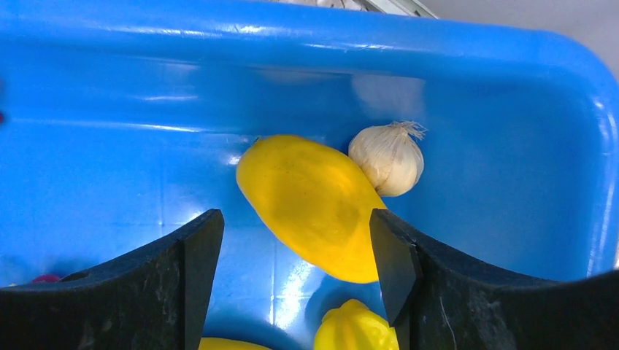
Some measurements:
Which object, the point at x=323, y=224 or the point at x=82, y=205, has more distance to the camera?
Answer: The point at x=82, y=205.
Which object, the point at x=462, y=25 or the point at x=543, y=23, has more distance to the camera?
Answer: The point at x=543, y=23.
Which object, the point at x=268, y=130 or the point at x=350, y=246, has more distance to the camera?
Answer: The point at x=268, y=130.
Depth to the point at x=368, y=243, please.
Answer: 168 millimetres.
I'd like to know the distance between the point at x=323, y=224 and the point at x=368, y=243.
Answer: 27 millimetres.
